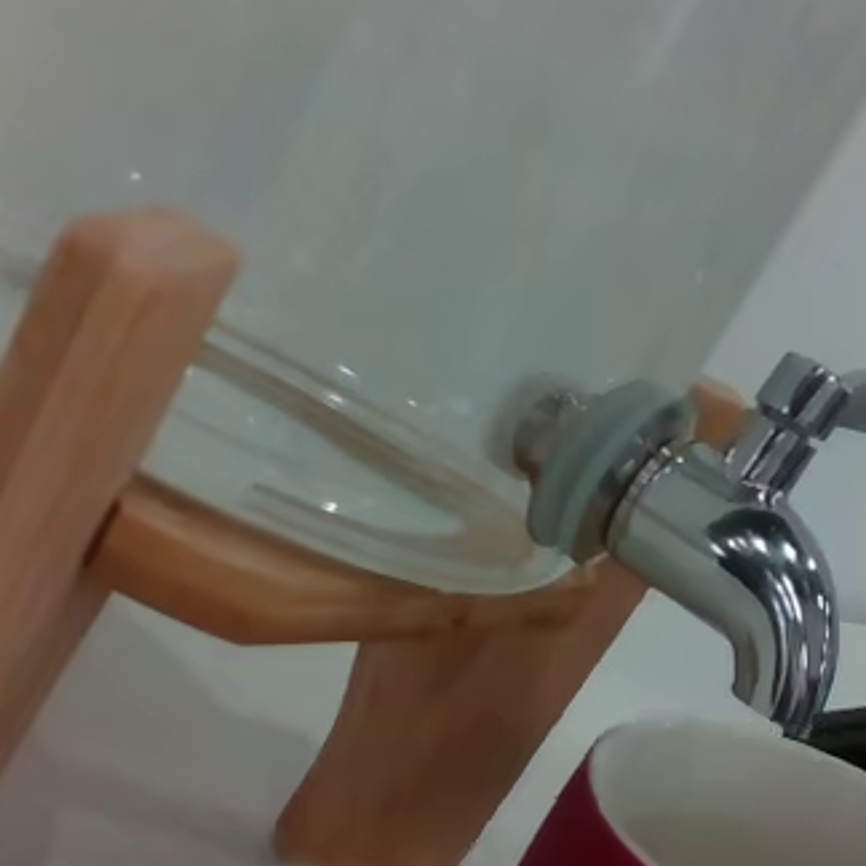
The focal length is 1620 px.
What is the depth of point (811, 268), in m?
0.64
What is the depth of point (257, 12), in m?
0.24
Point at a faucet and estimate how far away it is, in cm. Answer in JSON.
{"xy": [690, 517], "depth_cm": 25.1}
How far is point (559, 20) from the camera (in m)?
0.23
